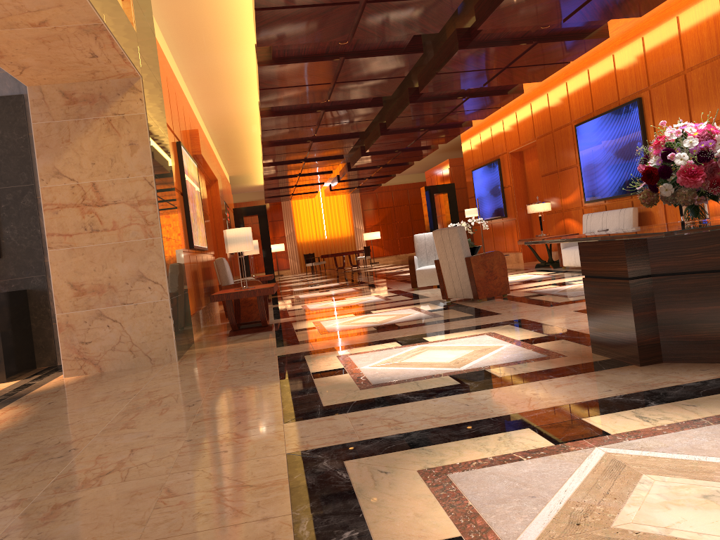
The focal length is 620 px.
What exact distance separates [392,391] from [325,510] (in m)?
1.59

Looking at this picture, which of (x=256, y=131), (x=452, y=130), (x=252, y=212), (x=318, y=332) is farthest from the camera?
(x=252, y=212)

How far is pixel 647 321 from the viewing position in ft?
11.4

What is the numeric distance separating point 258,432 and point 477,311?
13.3 ft

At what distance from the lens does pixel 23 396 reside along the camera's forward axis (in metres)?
5.08

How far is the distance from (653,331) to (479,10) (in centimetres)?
507

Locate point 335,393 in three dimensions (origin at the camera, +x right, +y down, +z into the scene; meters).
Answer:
(-0.15, 0.90, 3.76)

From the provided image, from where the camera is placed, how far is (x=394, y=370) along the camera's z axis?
4.20 metres

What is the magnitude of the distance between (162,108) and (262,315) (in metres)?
2.63

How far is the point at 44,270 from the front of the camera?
6771mm

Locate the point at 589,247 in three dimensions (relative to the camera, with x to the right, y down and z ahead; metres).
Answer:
(1.41, 0.01, 3.83)

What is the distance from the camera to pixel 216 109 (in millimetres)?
13315

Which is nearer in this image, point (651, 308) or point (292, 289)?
point (651, 308)

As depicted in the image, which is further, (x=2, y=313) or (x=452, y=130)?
(x=452, y=130)

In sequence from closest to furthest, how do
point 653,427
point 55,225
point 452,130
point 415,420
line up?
point 653,427
point 415,420
point 55,225
point 452,130

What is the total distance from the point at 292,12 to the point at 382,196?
81.5ft

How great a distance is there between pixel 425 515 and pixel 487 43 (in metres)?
7.43

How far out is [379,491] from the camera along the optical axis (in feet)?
7.15

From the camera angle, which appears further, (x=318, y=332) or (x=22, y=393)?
(x=318, y=332)

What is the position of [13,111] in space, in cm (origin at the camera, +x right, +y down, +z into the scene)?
(-376, -145, 676)

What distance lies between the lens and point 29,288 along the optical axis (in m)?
6.74

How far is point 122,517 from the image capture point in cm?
224

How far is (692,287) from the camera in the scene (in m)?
3.36
